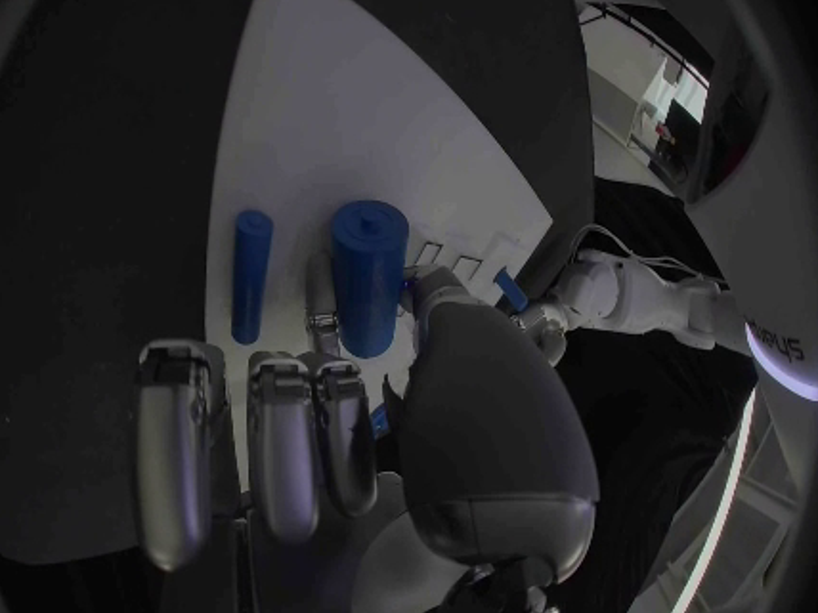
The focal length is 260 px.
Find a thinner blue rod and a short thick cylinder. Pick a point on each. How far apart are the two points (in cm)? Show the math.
Thinner blue rod: pixel (251, 272), depth: about 9.0 cm
Short thick cylinder: pixel (367, 275), depth: about 11.0 cm
Offset in the image plane: about 4.4 cm
Depth offset = 11.0 - 9.0 = 2.0 cm
Distance = sqrt(offset in the image plane^2 + depth offset^2) = sqrt(4.4^2 + 2.0^2) = 4.8 cm
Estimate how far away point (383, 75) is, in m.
0.085
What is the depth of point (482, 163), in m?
0.151
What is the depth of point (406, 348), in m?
0.270
